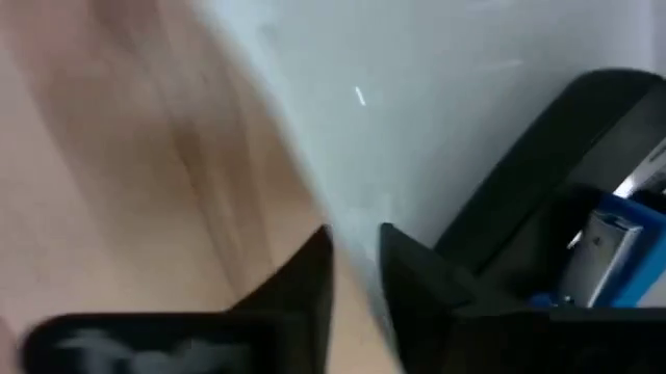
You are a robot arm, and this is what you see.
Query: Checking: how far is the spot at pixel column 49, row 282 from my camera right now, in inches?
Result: 4.8 inches
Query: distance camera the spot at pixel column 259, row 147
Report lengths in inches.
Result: 4.6 inches
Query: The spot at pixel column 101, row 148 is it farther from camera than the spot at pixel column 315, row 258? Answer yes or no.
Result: yes
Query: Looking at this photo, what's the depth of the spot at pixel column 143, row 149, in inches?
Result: 4.4 inches
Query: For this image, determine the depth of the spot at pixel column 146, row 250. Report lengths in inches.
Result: 4.8 inches
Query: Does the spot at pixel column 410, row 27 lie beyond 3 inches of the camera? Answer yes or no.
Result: yes
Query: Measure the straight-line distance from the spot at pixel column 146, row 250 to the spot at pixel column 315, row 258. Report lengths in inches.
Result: 3.0 inches
